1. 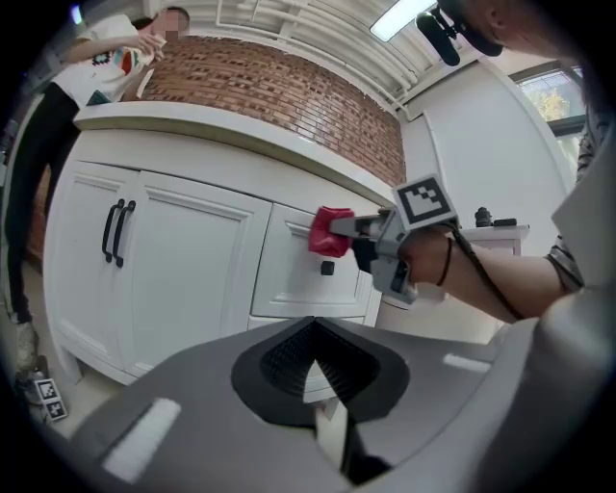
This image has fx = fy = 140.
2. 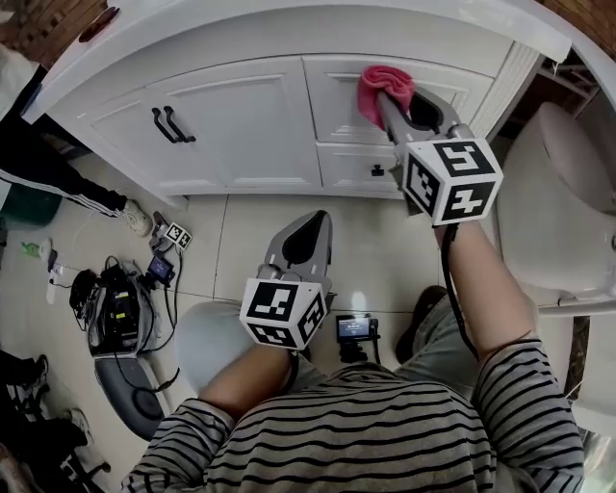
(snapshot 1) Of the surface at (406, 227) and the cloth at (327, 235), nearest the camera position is the surface at (406, 227).
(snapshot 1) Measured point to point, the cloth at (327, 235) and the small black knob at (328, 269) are 8.4 centimeters apart.
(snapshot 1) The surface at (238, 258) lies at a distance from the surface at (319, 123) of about 108.1 centimeters.
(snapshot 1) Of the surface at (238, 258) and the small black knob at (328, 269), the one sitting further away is the small black knob at (328, 269).
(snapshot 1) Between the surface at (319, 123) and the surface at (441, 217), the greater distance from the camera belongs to the surface at (319, 123).
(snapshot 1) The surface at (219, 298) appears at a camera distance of 23.2 centimeters.
